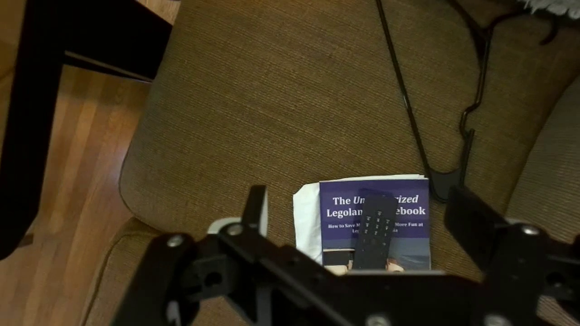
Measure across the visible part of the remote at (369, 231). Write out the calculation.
Physical size ~ 4.6 cm
Opposite edges: (358, 229), (392, 235)
Size in the image = sqrt((392 - 358)**2 + (235 - 229)**2) = 35 px
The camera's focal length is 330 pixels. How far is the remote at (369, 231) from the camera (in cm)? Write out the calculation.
Distance = focal length * physical size / size in the image = 330 * 4.6 / 35 = 43.4 cm
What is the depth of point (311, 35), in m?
0.492
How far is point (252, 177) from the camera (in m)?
0.517
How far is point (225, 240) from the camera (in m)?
0.110
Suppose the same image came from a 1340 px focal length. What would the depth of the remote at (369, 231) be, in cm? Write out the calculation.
Distance = focal length * physical size / size in the image = 1340 * 4.6 / 35 = 176.1 cm
